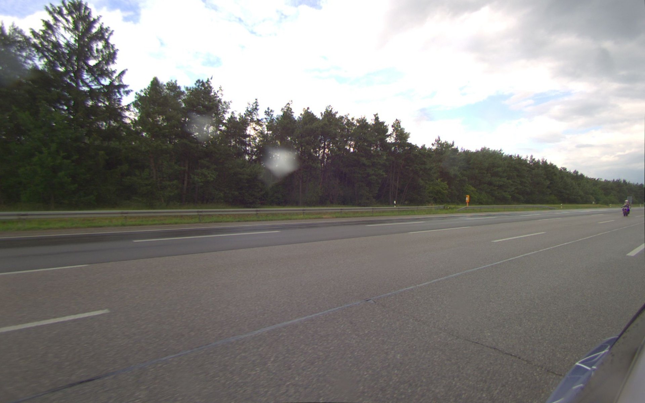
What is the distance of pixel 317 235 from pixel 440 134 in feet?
224

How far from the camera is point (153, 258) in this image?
7992 millimetres

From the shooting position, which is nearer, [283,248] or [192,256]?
[192,256]

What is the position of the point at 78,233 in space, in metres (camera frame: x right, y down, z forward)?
(-9.42, 1.36, 13.11)

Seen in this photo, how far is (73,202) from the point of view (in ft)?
93.3

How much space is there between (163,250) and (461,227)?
14.5 metres

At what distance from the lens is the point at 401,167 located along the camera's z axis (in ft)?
184

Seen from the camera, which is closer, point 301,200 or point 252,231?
point 252,231

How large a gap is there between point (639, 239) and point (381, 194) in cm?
4746

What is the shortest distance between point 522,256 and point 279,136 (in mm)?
36943

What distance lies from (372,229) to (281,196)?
26304 millimetres

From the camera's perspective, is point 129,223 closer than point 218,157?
Yes

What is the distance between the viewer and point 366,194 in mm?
46056

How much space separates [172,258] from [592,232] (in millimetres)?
17390

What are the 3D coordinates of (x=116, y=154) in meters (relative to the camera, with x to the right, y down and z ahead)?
(-16.69, -3.42, 27.57)

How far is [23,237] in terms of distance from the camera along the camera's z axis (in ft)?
38.7

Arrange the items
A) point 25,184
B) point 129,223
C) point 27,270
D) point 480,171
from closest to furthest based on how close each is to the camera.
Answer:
1. point 27,270
2. point 129,223
3. point 25,184
4. point 480,171

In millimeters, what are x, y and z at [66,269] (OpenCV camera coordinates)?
(-5137, 1402, 6789)

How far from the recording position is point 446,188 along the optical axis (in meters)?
64.4

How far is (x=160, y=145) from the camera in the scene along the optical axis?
26.2m

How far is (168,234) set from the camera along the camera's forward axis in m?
13.2

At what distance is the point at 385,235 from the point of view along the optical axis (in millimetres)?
13506

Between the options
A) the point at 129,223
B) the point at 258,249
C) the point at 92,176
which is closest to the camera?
the point at 258,249
